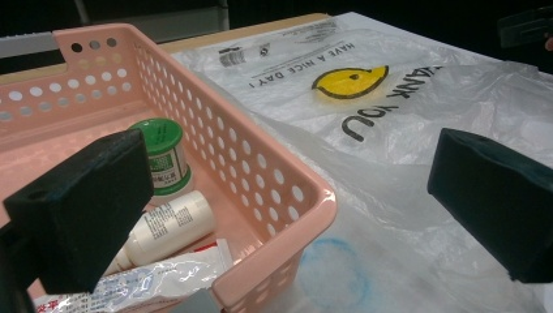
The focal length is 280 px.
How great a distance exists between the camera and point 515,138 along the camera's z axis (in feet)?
0.99

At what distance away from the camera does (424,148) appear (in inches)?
11.19

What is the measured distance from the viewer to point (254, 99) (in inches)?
13.17

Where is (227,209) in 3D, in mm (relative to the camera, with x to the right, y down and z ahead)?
(-36, 40, 213)

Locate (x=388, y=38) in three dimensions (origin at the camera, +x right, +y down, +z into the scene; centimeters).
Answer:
(20.0, -20.9, 49.8)

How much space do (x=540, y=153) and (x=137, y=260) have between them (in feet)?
1.24

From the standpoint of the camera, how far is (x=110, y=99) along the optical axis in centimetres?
29.9

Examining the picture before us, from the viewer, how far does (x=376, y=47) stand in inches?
18.49

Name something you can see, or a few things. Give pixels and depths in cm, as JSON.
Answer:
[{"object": "green lid", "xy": [162, 134], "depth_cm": 19.5}, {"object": "crinkled foil-like packet", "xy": [140, 282], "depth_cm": 15.7}, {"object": "white cylindrical bottle", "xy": [170, 222], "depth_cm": 17.0}]

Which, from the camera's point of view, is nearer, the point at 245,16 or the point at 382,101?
the point at 382,101

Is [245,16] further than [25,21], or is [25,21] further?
[245,16]

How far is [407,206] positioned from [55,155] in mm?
305

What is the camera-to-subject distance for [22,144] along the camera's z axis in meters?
0.26

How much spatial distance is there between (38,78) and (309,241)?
292 mm

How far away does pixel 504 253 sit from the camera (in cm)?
6.3

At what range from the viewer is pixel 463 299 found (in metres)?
0.17

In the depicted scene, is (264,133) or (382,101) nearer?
(264,133)

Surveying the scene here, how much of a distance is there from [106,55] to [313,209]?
27.1 cm
